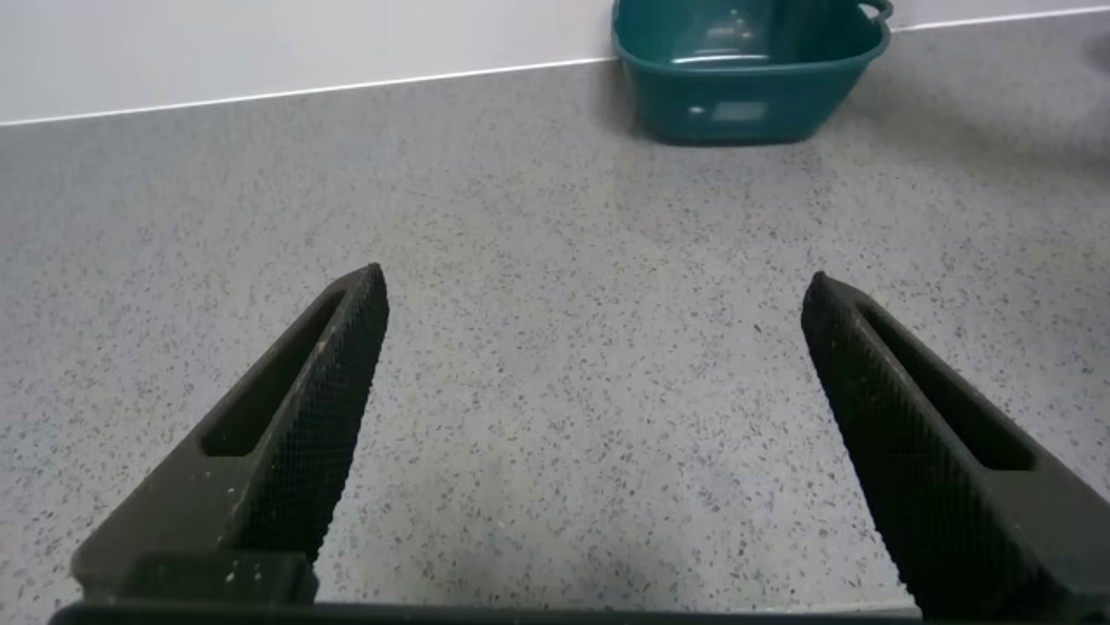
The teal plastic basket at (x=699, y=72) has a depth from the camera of 39.1 centimetres.
